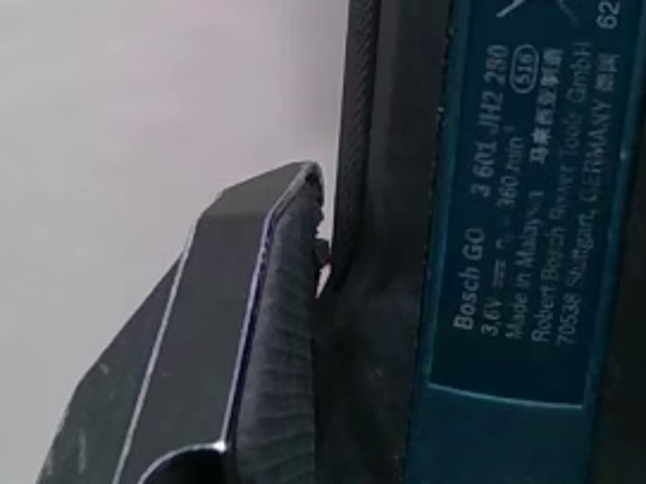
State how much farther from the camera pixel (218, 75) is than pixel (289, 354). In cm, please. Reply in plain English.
Close to 3 cm.
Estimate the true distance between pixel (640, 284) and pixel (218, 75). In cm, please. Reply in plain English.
roughly 6 cm
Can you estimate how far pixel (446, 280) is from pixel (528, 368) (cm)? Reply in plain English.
roughly 1 cm
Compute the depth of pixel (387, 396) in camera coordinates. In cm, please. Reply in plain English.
Looks like 8 cm.
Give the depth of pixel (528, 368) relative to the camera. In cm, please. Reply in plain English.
Pixel (528, 368) sits about 8 cm away.
